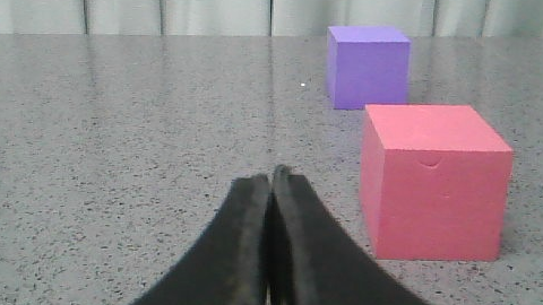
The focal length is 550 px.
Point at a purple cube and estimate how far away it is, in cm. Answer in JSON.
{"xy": [367, 63], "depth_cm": 45.7}
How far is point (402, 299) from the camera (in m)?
0.072
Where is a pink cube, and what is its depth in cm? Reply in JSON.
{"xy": [434, 163], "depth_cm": 25.7}
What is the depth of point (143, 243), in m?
0.286
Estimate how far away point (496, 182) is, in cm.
25.9
